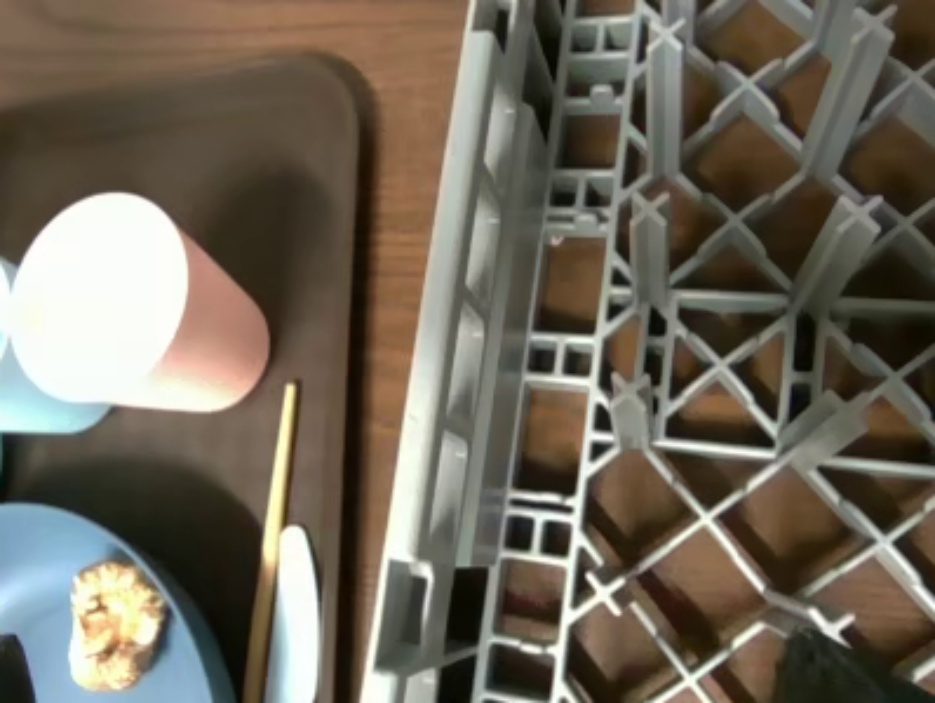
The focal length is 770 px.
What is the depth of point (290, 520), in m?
0.324
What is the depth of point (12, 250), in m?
0.402
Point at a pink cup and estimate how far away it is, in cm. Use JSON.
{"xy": [102, 327], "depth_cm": 30.7}
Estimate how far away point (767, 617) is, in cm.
25.3
